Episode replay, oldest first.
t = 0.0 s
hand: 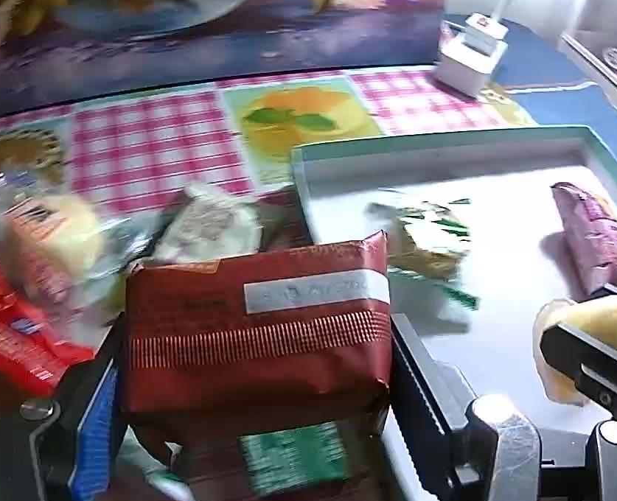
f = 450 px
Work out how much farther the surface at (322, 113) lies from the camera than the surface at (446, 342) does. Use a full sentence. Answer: Behind the surface at (446, 342), at a greater camera distance, sits the surface at (322, 113), by 4.3 in.
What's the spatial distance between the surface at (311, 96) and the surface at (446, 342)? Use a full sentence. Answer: Going straight from the surface at (311, 96) to the surface at (446, 342) covers 9.2 in.
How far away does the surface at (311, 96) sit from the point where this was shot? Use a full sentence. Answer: In camera coordinates, the surface at (311, 96) has a depth of 14.6 in.
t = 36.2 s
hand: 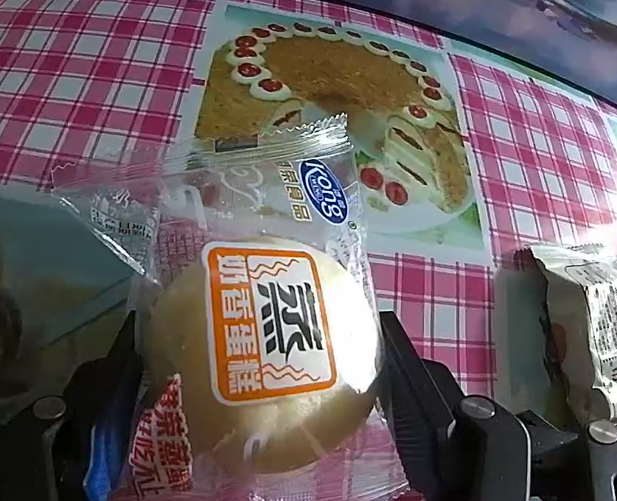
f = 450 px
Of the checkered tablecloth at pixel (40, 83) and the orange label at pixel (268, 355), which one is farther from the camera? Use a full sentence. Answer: Of the two, the orange label at pixel (268, 355) and the checkered tablecloth at pixel (40, 83), the farther is the checkered tablecloth.
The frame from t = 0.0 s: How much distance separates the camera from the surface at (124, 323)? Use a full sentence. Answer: From where the picture was taken, the surface at (124, 323) is about 4.0 in away.
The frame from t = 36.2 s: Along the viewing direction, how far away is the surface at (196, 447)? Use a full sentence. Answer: Along the camera's viewing axis, the surface at (196, 447) is 3.1 in out.
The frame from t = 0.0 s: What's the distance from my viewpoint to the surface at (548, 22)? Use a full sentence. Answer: From the lens, the surface at (548, 22) is about 22.9 in away.
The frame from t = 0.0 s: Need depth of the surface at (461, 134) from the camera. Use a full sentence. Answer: Along the camera's viewing axis, the surface at (461, 134) is 12.6 in out.
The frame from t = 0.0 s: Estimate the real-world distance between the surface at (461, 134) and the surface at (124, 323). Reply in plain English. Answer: Straight-line distance, the surface at (461, 134) to the surface at (124, 323): 11.4 in.
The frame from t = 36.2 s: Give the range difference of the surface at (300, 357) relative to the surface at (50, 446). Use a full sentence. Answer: How much farther the surface at (300, 357) is than the surface at (50, 446) from the camera: 0.9 in.
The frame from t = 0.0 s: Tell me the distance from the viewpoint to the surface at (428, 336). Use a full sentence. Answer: The surface at (428, 336) sits 9.7 in from the camera.
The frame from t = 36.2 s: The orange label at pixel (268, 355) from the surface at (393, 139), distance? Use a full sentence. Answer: A straight line from the orange label at pixel (268, 355) to the surface at (393, 139) would be 4.9 in long.
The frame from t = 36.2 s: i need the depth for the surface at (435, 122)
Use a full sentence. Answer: Relative to the camera, the surface at (435, 122) sits at a depth of 7.6 in.
